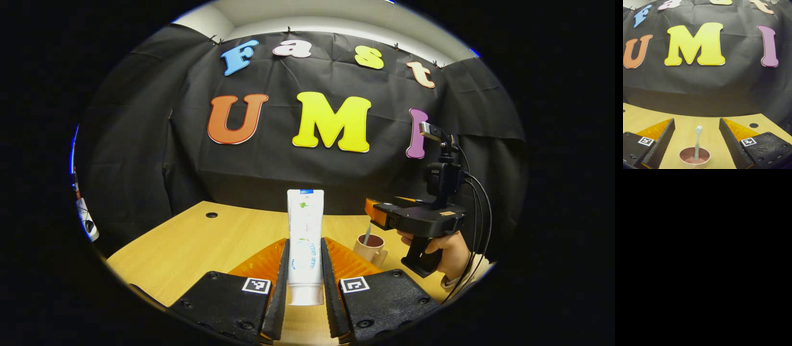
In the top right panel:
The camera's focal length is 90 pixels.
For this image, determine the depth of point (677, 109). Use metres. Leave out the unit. 0.52
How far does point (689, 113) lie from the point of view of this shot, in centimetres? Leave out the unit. 52
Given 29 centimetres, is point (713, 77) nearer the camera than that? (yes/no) no
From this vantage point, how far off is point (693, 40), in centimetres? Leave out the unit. 47
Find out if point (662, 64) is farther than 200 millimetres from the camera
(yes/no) yes
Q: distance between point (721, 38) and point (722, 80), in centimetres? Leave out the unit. 27
